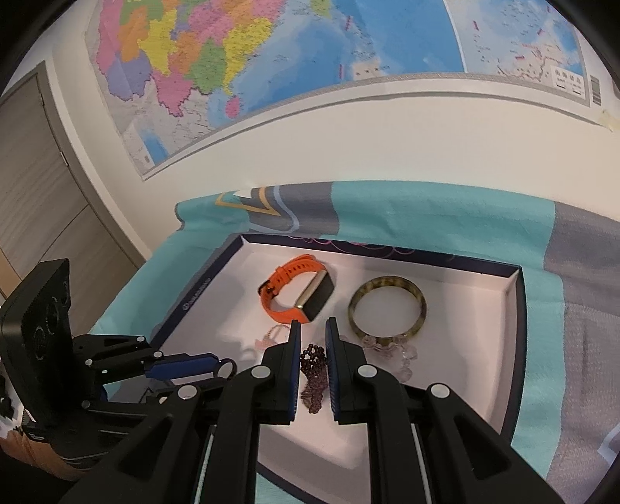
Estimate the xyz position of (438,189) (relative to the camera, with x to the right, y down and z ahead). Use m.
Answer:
(0.126, -0.078, 0.204)

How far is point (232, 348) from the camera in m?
0.20

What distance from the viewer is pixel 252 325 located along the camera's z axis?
0.21 m

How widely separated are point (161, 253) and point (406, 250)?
46.8 cm

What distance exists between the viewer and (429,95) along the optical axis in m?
0.15

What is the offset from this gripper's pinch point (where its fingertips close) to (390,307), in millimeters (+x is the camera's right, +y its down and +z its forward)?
(62, -5, 50)

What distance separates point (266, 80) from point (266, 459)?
1.181 ft

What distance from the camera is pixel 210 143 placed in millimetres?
329

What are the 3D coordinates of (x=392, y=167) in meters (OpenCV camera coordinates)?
(0.086, -0.106, 0.226)

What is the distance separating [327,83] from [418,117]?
9.6cm

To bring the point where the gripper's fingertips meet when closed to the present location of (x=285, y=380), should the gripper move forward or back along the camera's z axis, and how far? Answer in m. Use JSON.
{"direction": "back", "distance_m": 0.053}

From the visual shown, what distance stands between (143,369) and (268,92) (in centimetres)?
30.6

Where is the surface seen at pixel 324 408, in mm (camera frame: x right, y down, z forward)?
(9, 96, 141)

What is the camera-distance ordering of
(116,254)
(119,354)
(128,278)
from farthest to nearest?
1. (128,278)
2. (116,254)
3. (119,354)

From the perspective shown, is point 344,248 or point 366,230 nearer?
point 344,248

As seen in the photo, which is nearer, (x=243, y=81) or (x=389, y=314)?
(x=389, y=314)

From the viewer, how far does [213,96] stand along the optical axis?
0.819 ft

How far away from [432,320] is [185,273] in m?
0.34

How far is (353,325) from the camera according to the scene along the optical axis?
0.17 meters

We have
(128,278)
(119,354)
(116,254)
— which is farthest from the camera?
(128,278)

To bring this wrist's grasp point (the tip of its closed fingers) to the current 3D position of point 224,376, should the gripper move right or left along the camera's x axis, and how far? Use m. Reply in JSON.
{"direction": "left", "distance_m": 0.069}

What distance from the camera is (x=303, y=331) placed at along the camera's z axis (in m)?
0.19

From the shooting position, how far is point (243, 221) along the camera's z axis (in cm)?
39.4

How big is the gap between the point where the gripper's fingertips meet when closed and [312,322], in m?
0.07

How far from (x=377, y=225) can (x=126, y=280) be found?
146.1cm

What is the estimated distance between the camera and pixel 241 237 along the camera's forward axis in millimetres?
286

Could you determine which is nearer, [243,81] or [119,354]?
[119,354]
